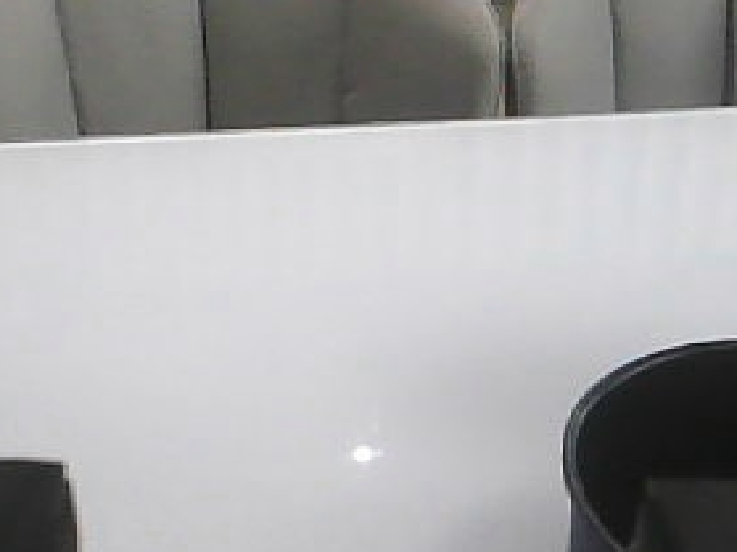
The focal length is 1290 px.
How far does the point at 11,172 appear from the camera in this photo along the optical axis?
0.842 m

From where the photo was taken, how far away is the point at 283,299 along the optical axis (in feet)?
2.306

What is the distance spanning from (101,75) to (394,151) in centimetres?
36.6

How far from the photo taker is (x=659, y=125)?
3.047 feet

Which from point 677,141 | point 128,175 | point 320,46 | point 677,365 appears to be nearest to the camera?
point 677,365

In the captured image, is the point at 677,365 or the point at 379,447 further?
the point at 379,447

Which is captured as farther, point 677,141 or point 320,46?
point 320,46

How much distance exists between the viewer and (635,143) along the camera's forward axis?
2.951 feet

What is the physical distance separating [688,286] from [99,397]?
1.068 ft

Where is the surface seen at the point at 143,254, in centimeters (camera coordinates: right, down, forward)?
(-13.0, -1.2, 74.7)

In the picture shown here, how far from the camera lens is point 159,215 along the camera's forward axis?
793 millimetres

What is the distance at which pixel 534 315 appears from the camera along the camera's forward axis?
690 mm

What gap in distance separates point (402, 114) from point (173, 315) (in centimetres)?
50.1

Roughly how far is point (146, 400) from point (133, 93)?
0.588 m

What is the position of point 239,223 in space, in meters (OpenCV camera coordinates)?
(-0.079, -0.032, 0.783)

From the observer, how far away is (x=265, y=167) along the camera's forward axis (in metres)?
0.858

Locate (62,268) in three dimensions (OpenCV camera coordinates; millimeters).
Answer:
(-173, -5, 730)

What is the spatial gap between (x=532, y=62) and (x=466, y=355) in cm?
52.2

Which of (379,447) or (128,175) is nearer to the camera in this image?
(379,447)

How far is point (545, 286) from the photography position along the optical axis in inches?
28.23

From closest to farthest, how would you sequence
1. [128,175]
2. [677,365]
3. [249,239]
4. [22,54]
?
[677,365], [249,239], [128,175], [22,54]

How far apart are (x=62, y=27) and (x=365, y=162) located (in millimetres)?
378

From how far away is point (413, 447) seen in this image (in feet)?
1.901
